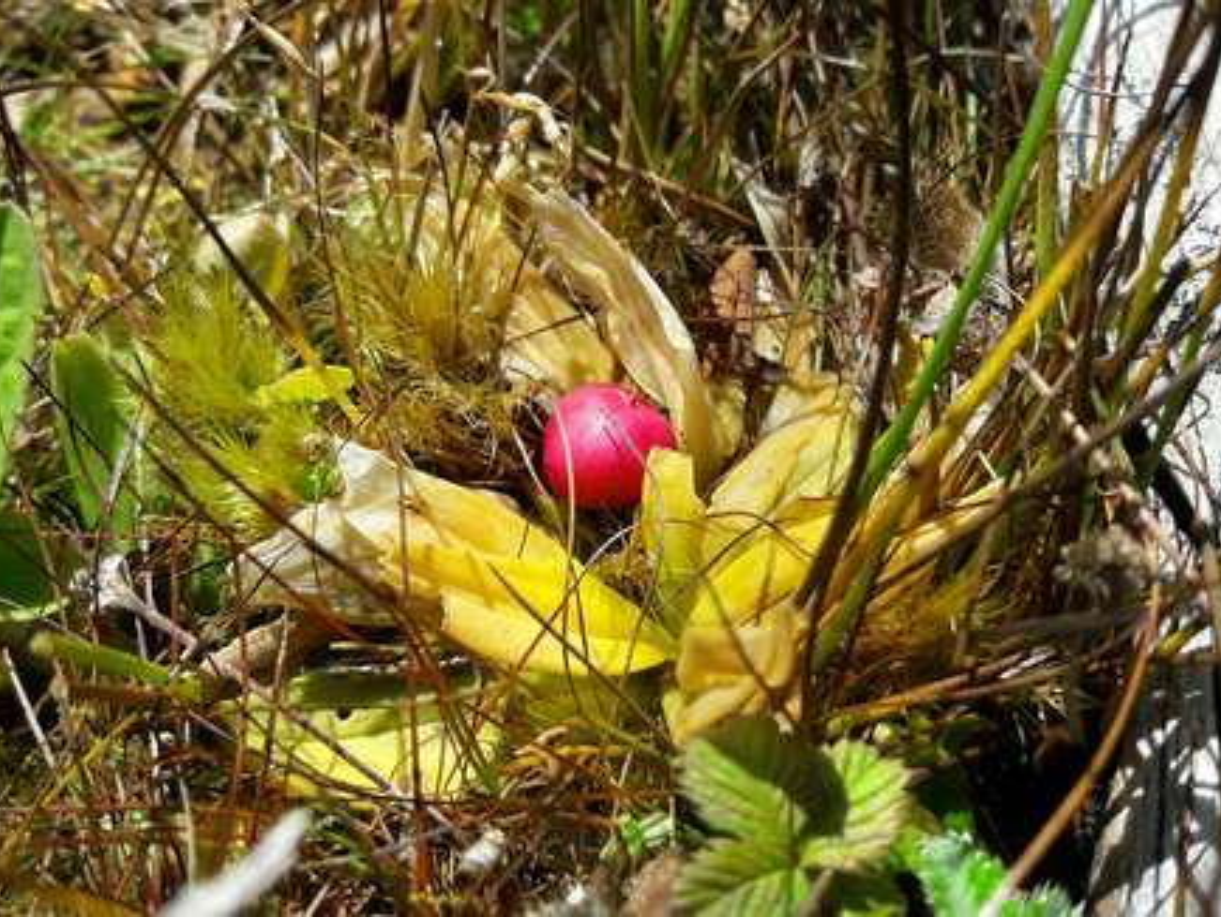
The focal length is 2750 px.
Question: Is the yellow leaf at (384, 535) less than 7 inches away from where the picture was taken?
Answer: no

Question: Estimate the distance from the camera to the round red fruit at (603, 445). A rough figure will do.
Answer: 13 inches

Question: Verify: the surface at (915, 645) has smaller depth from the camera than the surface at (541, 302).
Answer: yes

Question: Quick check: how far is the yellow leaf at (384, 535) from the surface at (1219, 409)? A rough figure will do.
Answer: 4 inches

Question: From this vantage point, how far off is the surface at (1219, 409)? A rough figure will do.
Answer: 13 inches

